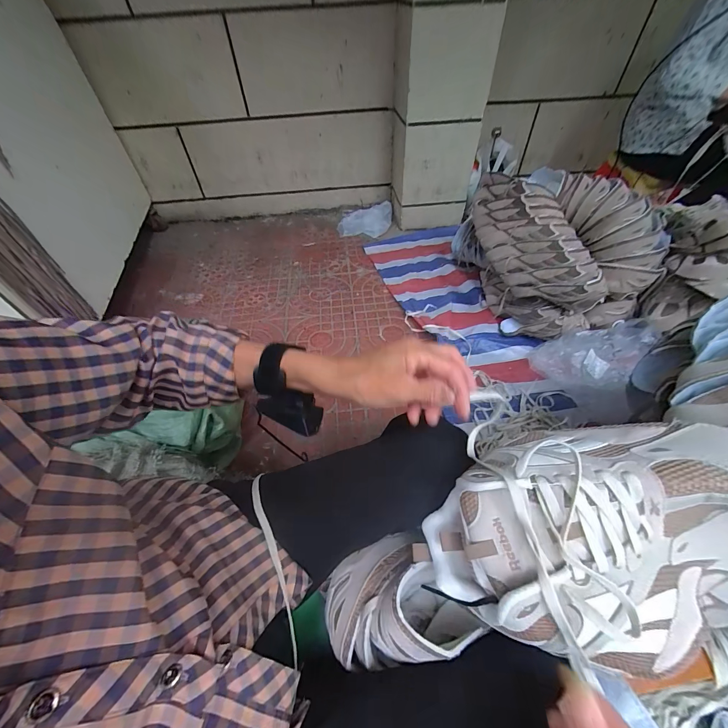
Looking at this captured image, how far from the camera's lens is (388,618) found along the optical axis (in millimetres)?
292

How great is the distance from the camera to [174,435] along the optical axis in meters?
0.668

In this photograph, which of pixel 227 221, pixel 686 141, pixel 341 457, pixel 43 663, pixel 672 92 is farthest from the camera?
pixel 227 221

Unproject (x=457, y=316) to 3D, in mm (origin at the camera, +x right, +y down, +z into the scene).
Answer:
(334, -168, 1137)

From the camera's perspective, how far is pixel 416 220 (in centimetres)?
143.3

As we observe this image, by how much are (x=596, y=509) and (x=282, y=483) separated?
324mm

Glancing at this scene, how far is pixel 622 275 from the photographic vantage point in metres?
0.867

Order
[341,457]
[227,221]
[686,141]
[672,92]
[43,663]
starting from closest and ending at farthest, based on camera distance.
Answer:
[43,663], [341,457], [672,92], [686,141], [227,221]

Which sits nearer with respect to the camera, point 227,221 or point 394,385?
point 394,385

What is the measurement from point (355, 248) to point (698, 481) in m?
1.354

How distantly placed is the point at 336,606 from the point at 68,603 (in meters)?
0.246

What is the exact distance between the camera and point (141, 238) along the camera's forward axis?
148.3 cm

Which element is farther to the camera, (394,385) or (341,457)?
(341,457)

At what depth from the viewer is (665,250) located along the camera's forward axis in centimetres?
82.5

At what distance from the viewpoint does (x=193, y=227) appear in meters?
1.545

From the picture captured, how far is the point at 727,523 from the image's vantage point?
0.767 ft

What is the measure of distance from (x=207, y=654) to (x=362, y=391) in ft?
0.697

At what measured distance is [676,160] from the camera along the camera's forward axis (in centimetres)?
100.1

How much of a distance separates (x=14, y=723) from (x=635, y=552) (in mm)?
366

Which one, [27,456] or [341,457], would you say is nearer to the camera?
[27,456]

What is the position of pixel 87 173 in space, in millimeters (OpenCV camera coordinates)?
(-1080, -745, 1249)

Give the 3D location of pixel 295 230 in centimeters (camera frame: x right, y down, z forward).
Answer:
(-33.5, -65.3, 156.9)

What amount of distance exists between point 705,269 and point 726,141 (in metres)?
0.445
